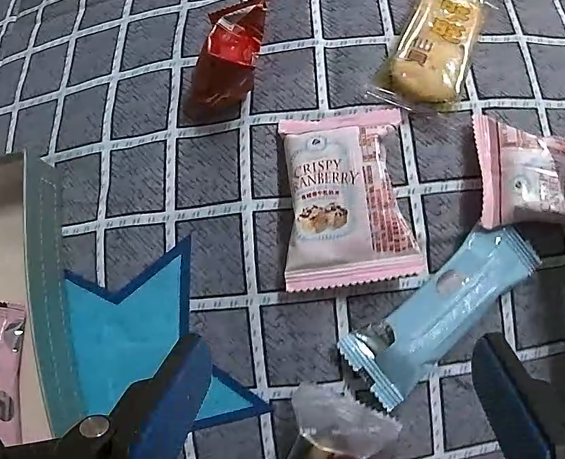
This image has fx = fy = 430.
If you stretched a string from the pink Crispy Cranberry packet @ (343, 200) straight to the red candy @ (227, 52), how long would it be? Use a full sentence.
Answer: The distance from the pink Crispy Cranberry packet @ (343, 200) to the red candy @ (227, 52) is 8.7 centimeters.
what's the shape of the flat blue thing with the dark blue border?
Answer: pointed, like a star
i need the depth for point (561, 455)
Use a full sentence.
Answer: As far as I can tell, point (561, 455) is 5.8 centimeters from the camera.
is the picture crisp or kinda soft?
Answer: a bit soft and grainy
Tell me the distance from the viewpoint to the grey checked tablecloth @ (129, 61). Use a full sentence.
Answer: The distance between the lens and the grey checked tablecloth @ (129, 61) is 22.1 centimeters.
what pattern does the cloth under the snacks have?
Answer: white grid lines on grey
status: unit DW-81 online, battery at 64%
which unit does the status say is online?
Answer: DW-81
